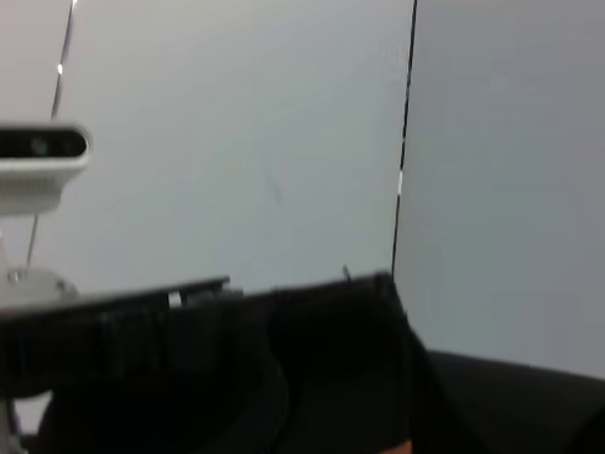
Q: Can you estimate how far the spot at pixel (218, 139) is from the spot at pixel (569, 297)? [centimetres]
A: 36.0 centimetres.
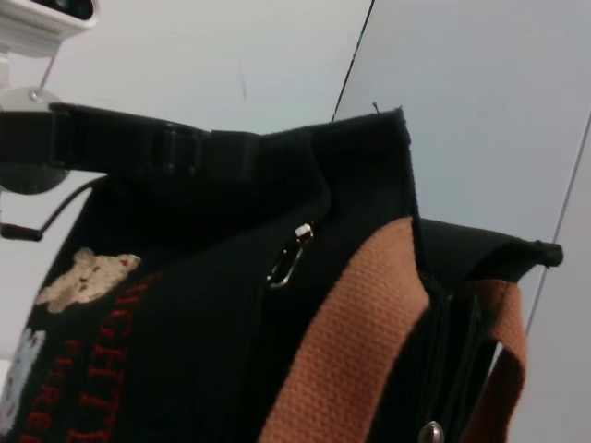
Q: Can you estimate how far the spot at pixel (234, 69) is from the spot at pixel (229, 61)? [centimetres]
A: 1.2 centimetres.
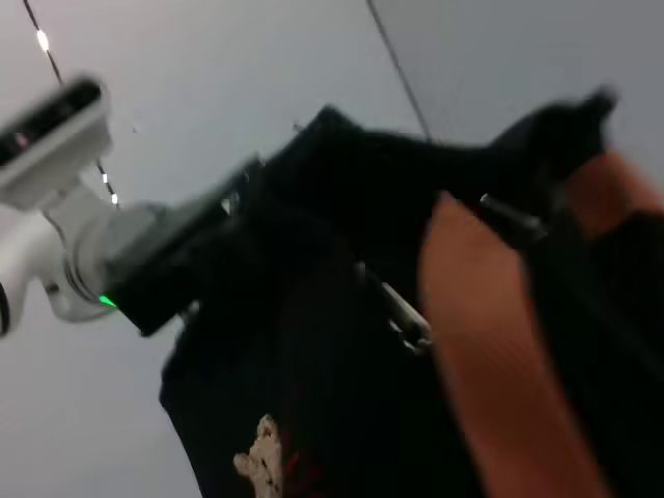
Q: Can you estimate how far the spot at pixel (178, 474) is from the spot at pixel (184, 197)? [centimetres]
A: 28.9 centimetres.
